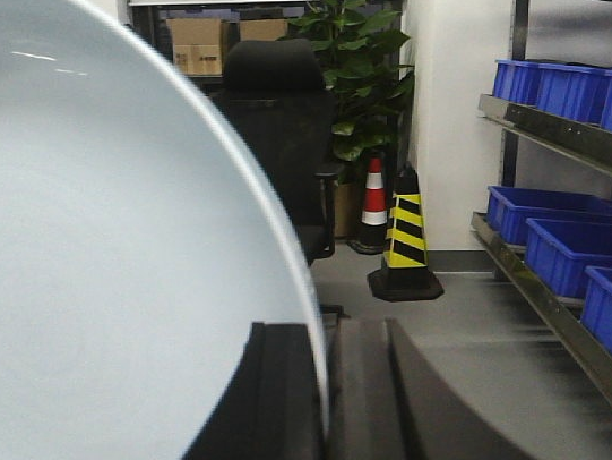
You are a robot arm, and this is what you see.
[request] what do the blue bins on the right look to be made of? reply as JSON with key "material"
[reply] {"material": "plastic"}
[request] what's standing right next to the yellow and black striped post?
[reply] a red and white traffic cone
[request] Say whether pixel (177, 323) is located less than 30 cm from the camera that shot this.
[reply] Yep
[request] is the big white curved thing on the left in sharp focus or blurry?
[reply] blurry, out of focus
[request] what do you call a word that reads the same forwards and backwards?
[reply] a palindrome
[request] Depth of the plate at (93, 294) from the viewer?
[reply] The depth is 14.5 cm.
